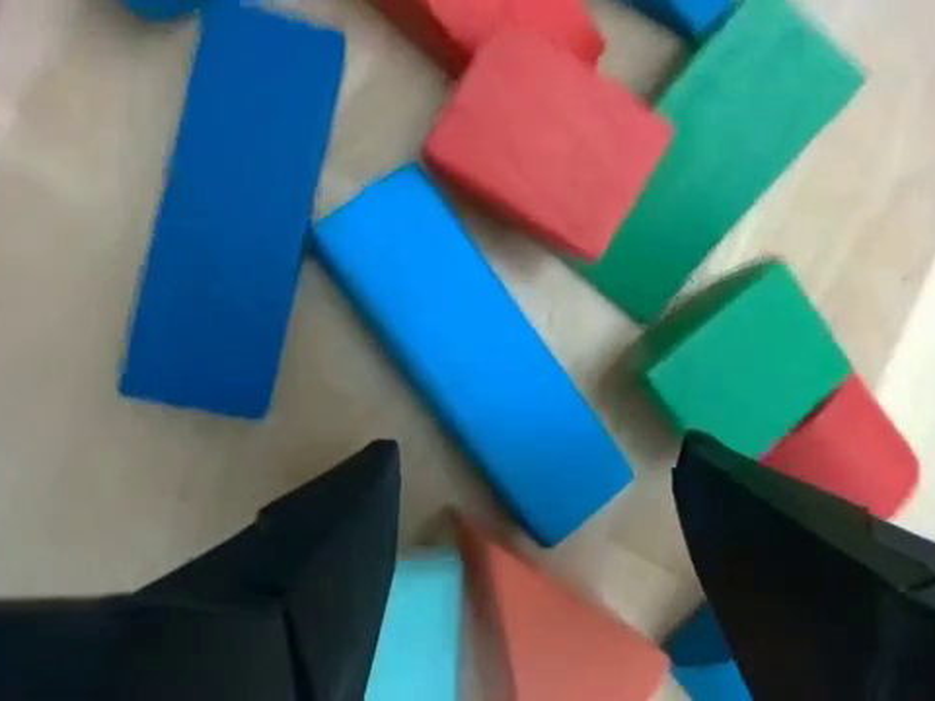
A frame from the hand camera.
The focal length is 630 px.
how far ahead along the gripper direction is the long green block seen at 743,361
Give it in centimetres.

2.3 centimetres more.

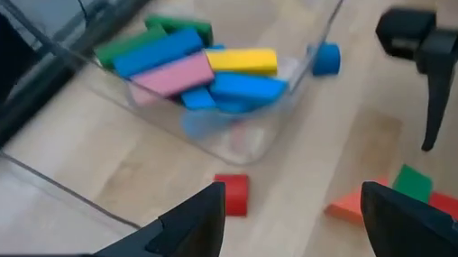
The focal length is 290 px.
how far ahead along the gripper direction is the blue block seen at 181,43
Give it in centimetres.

22.4 centimetres more.

